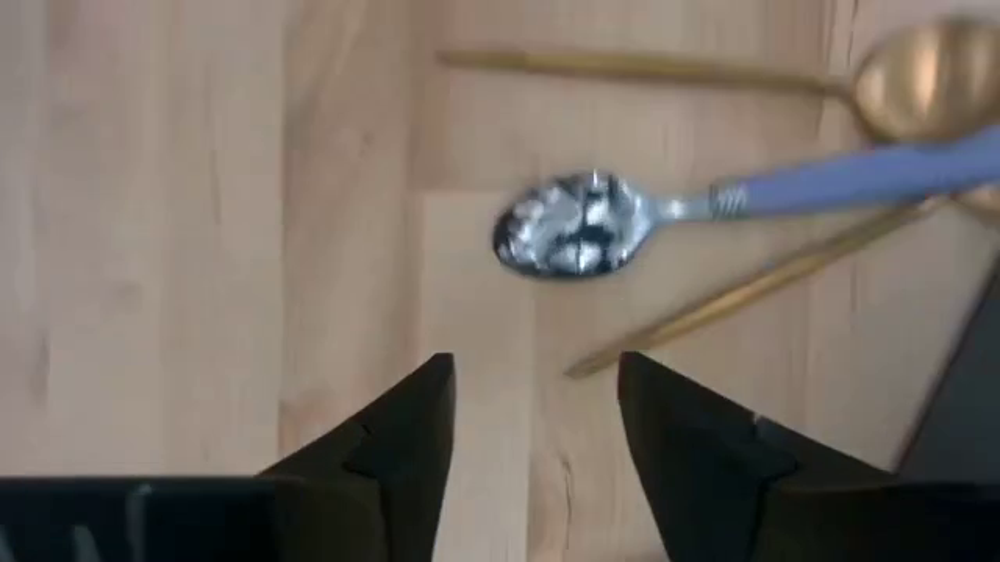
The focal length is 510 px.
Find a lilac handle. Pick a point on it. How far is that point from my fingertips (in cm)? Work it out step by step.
Where the fingertips would meet: at (544, 369), depth ≈ 10.9 cm
Lilac handle: at (900, 172), depth ≈ 15.9 cm
Forward = object depth - fingertip depth = 15.9 - 10.9 = 5.0 cm
Right of the fingertips ≈ 11.8 cm
Down from the fingertips ≈ -5.4 cm
Straight-line distance = sqrt(forward^2 + right^2 + down^2) = sqrt(5.0^2 + 11.8^2 + (-5.4)^2) = 13.9 cm
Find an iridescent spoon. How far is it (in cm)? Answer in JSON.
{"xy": [571, 233], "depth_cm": 16.7}
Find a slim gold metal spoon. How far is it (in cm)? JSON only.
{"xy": [922, 92], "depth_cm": 15.2}
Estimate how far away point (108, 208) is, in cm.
18.8
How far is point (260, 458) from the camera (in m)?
0.187
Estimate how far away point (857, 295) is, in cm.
17.0
